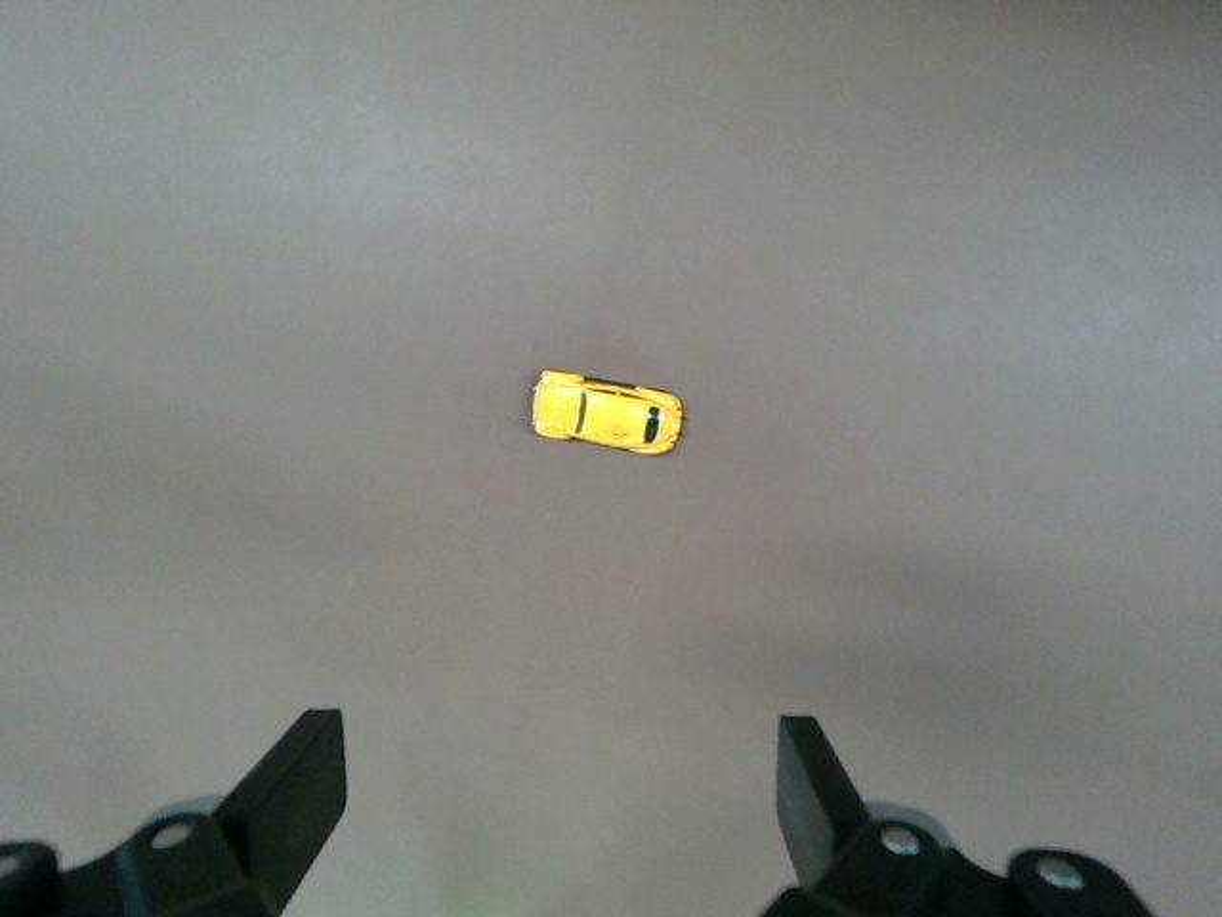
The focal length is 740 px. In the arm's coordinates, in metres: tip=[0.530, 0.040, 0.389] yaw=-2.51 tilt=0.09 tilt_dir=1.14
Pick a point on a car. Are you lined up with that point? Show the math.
Car: at (606, 415)
Spot straight below the gripper: (636, 458)
Offset right in the image ≈ -0.019 m
Offset up in the image ≈ 0.036 m
Image right, in the arm's axes = (cos(yaw), sin(yaw)) = (cos(-2.51), sin(-2.51)) = (-0.807, -0.590)
Image up, in the arm's axes = (-sin(yaw), cos(yaw)) = (0.590, -0.807)
Move = offset right × image right + offset up × image up = -0.019 × (-0.807, -0.590) + 0.036 × (0.590, -0.807) = (0.037, -0.018) m
Goal = tip + move = (0.530, 0.040) + (0.037, -0.018) = (0.567, 0.022) m
Distance to move = √(0.037² + (-0.018)²) = 0.041 m
Lined up (within 0.02 m)? 0.041 ≥ 0.02, so no
